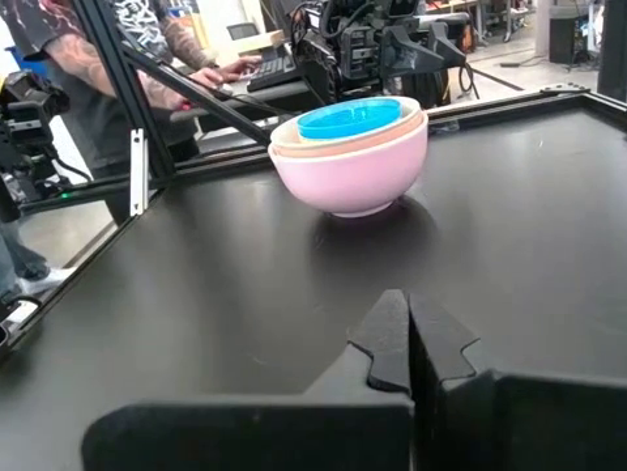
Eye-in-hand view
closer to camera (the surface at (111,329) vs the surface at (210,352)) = the surface at (210,352)
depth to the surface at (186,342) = 35.6 centimetres
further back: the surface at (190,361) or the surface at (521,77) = the surface at (521,77)
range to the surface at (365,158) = 41.0 centimetres
